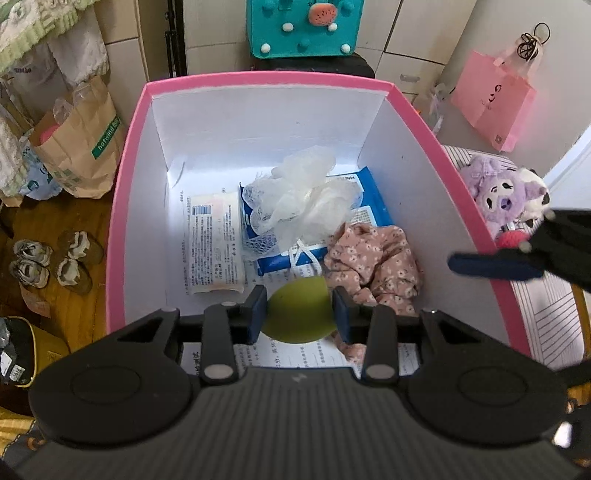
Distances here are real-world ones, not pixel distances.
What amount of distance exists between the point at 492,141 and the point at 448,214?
0.833 meters

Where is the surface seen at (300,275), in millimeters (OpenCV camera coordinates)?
(2, 38, 215)

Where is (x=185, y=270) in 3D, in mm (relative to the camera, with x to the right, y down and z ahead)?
(-89, 34, 204)

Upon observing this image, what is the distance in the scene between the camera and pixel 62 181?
642mm

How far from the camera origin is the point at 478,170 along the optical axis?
0.972 ft

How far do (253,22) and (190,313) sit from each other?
25.58 inches

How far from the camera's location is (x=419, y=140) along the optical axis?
19.1 cm

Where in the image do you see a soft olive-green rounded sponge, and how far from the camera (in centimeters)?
(297, 314), 14.7 centimeters

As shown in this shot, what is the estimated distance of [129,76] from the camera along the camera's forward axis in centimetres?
77.6

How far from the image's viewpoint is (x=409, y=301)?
18.5cm

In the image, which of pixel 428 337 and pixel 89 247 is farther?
pixel 89 247

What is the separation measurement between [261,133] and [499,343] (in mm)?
225

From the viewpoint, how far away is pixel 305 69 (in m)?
0.651

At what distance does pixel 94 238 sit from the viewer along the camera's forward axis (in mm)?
839

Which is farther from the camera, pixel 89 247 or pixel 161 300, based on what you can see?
pixel 89 247

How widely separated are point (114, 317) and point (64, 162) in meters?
0.829

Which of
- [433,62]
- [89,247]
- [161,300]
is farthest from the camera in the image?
[433,62]

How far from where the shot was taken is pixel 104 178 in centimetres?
74.4
